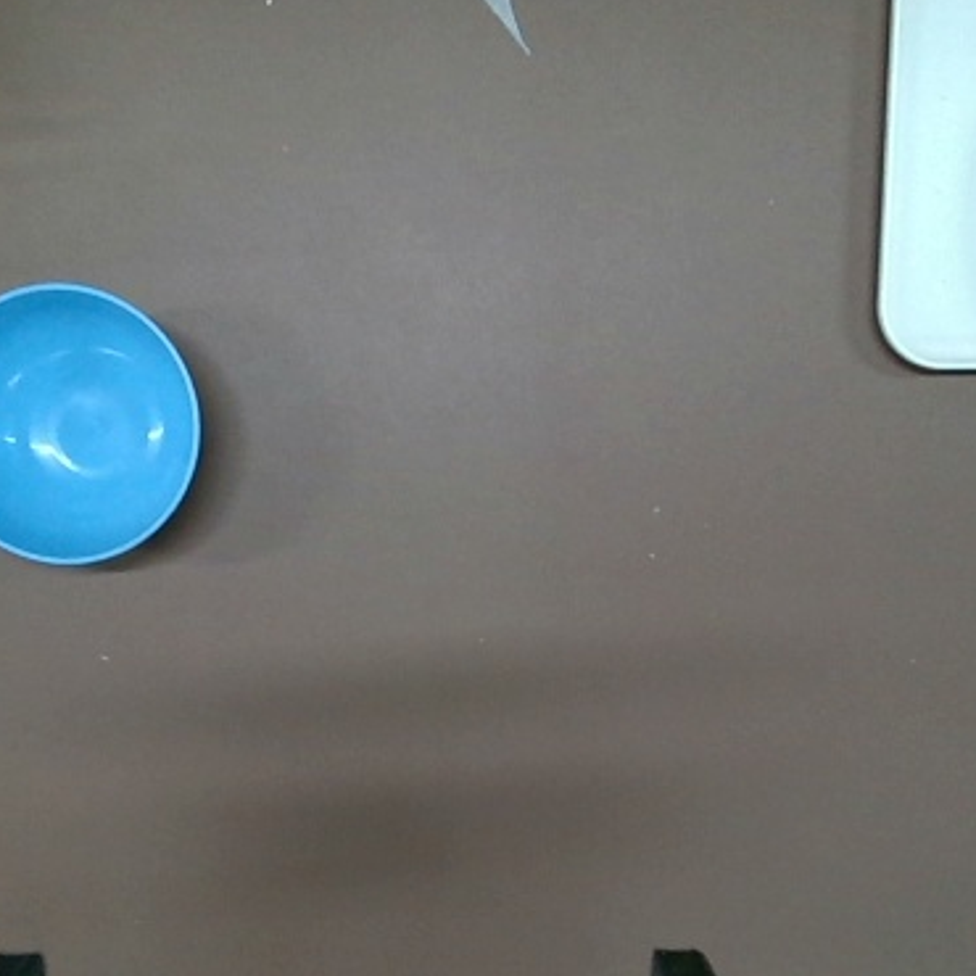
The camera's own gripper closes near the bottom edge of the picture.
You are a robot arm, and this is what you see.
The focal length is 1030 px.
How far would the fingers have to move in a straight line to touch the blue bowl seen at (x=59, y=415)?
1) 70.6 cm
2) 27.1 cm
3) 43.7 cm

3

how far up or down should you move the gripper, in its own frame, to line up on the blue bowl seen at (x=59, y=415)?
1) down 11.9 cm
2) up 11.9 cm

2

